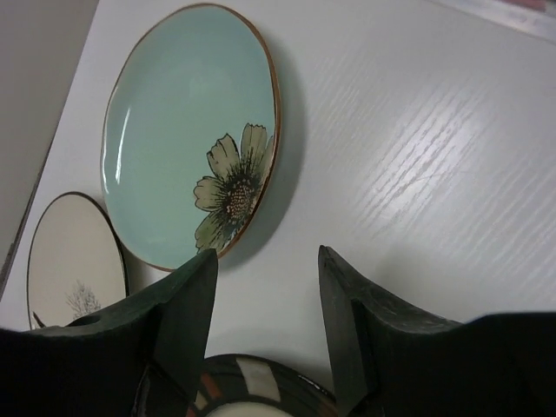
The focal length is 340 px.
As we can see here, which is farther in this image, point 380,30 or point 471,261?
point 380,30

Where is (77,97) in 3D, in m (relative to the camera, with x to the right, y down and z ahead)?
(-0.241, -0.135, 0.405)

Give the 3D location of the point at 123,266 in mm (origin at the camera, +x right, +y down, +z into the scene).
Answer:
(-136, 48, 298)

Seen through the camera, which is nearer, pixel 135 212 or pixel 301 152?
pixel 301 152

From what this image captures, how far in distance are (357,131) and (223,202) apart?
0.107m

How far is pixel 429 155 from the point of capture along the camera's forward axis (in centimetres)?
18.2

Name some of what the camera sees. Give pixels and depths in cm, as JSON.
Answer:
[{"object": "pale green plate", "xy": [187, 130], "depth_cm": 27.9}]

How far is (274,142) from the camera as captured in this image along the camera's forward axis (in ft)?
0.691

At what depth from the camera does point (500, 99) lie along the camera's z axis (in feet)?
0.542

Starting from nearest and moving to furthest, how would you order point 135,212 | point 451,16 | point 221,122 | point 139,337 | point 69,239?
point 139,337 < point 451,16 < point 221,122 < point 135,212 < point 69,239

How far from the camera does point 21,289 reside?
45.9 cm

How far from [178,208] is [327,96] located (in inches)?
5.84

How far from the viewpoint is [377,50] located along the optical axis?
0.660ft

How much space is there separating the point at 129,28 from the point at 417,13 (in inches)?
11.44

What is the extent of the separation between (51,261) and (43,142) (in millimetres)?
175

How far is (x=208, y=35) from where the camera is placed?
0.847ft

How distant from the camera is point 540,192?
15.5cm

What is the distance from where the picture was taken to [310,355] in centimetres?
21.0
